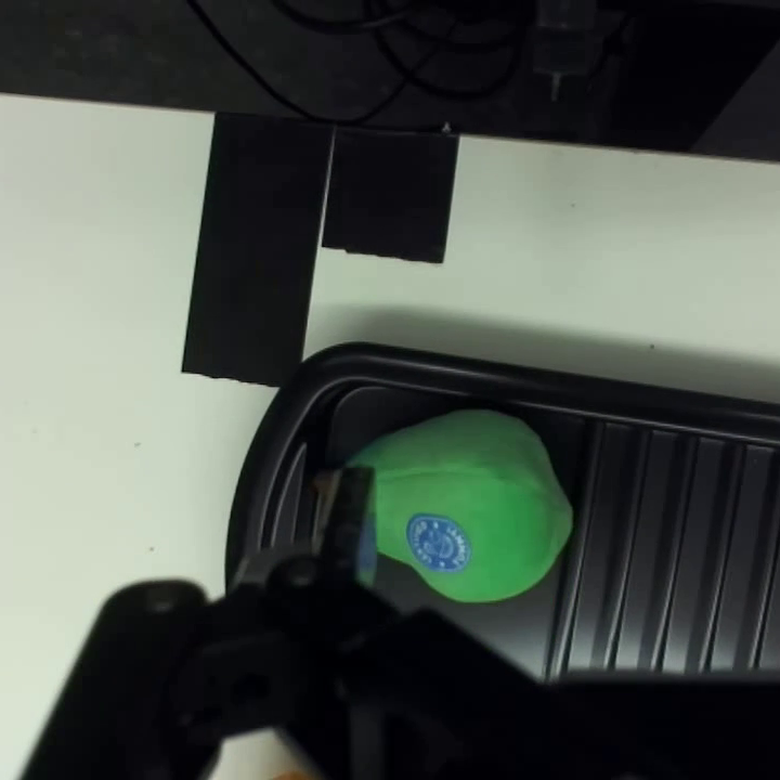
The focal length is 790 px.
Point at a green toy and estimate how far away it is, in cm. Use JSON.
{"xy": [483, 492], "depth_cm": 25.2}
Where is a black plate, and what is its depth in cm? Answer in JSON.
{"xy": [658, 619], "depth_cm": 30.2}
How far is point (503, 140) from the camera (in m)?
0.310
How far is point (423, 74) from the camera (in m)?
1.009
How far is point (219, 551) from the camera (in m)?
0.329
